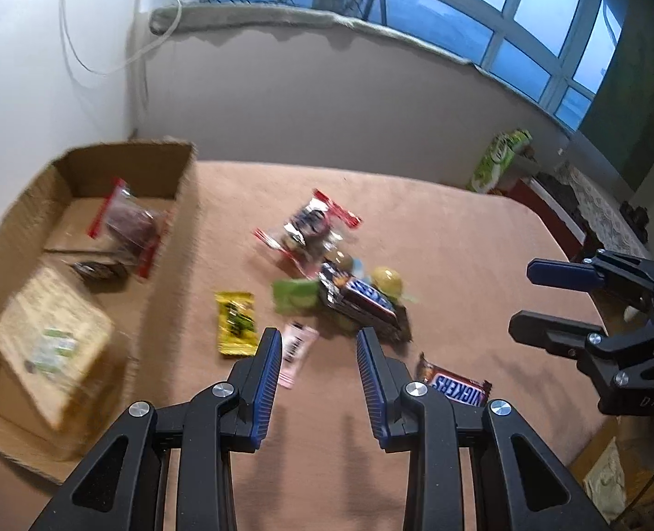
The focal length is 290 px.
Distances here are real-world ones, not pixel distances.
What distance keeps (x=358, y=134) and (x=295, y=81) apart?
0.239m

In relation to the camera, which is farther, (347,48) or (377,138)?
(377,138)

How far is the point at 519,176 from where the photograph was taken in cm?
81.8

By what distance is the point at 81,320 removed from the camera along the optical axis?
12.0 centimetres

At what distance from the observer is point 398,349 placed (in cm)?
21.1

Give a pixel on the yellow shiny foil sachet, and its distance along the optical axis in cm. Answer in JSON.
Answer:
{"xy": [235, 324], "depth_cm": 18.4}

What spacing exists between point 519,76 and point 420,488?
4.079 ft

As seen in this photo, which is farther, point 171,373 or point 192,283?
point 192,283

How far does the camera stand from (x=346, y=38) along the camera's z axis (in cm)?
51.7

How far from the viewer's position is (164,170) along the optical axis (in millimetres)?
224

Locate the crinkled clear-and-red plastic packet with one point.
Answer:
(311, 229)

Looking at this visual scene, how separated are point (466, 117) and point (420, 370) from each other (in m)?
0.856

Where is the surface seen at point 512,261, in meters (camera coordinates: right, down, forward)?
(0.253, -0.005, 0.330)

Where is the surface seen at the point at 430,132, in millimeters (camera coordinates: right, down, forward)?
(320, -407, 769)

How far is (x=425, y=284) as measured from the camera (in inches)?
10.30

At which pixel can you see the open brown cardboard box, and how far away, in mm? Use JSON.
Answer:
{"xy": [177, 215], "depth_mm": 165}

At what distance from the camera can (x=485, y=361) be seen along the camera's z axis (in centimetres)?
22.0

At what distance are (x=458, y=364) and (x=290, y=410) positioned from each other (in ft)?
0.469

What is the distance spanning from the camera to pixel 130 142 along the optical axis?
199mm
